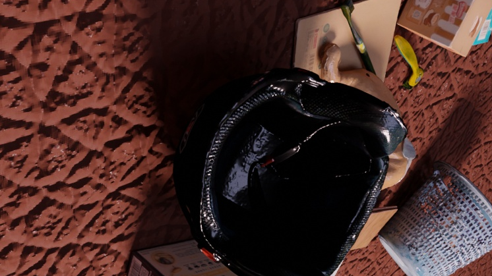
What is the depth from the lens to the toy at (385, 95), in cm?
85.2
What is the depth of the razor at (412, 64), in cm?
94.2
